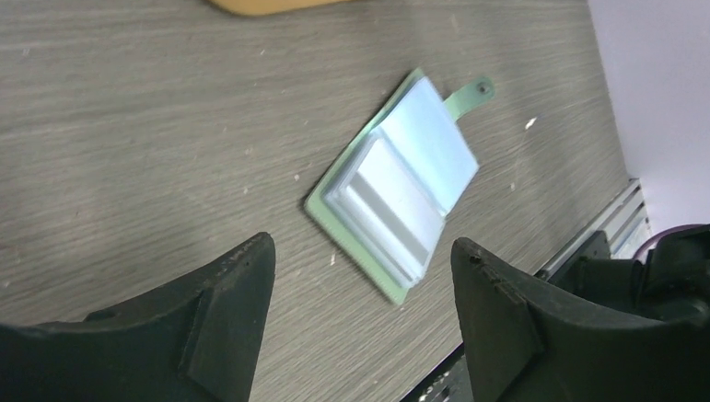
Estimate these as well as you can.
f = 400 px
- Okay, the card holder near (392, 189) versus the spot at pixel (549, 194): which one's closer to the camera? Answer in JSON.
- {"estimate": "card holder near (392, 189)"}
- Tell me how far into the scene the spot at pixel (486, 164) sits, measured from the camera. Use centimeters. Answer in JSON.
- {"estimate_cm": 37.8}
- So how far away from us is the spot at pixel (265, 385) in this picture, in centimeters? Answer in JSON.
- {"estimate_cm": 22.2}
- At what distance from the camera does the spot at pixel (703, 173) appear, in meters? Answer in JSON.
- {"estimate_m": 0.586}
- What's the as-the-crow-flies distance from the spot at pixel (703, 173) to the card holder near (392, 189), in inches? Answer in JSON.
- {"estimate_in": 23.4}
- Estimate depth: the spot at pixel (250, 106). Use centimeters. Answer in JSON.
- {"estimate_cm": 23.3}
